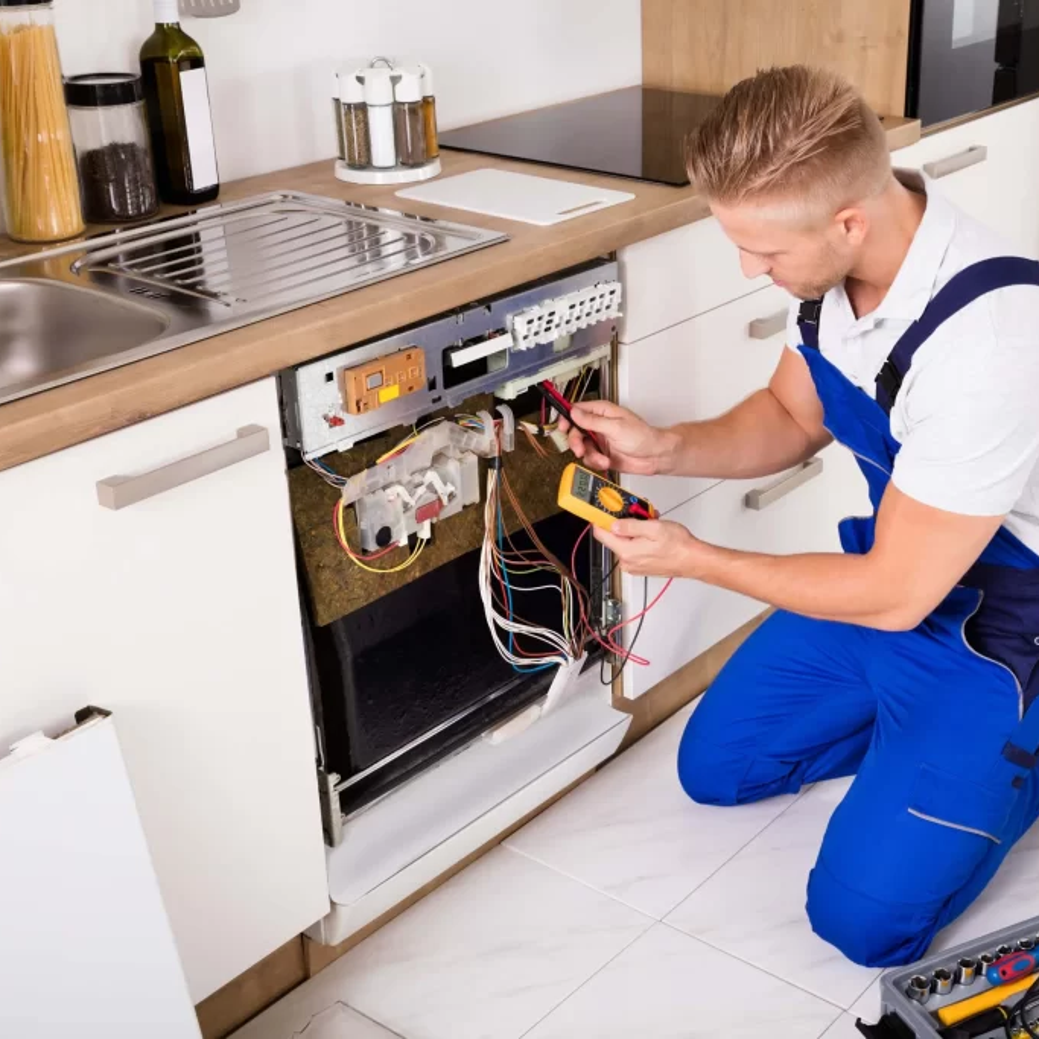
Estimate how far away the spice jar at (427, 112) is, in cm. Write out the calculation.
Edges: (426, 66), (432, 159)
Physical size ≈ 13.5 cm
Size in pixels = √((432 - 426)² + (159 - 66)²) = 93 px
Focal length ≈ 1480 px
Distance = focal length · physical size / size in pixels = 1480 · 13.5 / 93 = 214.8 cm
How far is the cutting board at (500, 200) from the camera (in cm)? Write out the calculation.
Edges: (397, 191), (633, 197)
Physical size ≈ 32.1 cm
Size in pixels = √((633 - 397)² + (197 - 191)²) = 236 px
Distance = focal length · physical size / size in pixels = 1480 · 32.1 / 236 = 201.3 cm
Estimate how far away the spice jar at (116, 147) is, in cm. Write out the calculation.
Edges: (100, 72), (122, 223)
Physical size ≈ 19.1 cm
Size in pixels = √((122 - 100)² + (223 - 72)²) = 153 px
Distance = focal length · physical size / size in pixels = 1480 · 19.1 / 153 = 184.8 cm
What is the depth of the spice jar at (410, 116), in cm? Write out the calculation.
Edges: (406, 66), (412, 166)
Physical size ≈ 14.2 cm
Size in pixels = √((412 - 406)² + (166 - 66)²) = 100 px
Distance = focal length · physical size / size in pixels = 1480 · 14.2 / 100 = 210.2 cm
